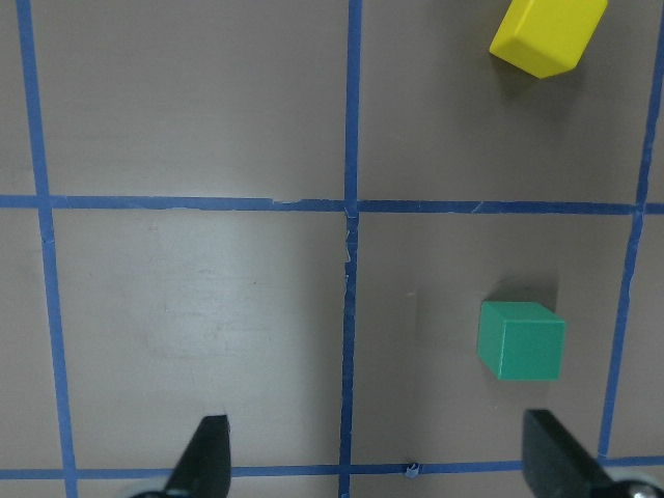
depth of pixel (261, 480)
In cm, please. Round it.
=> About 44 centimeters.
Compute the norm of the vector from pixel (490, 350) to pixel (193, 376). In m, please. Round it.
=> About 0.25 meters.
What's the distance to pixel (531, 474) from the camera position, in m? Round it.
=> About 0.14 meters.
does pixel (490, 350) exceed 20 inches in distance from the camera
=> Nope.
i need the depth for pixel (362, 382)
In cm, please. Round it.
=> About 42 centimeters.
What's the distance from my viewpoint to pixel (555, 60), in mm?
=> About 328 millimeters.
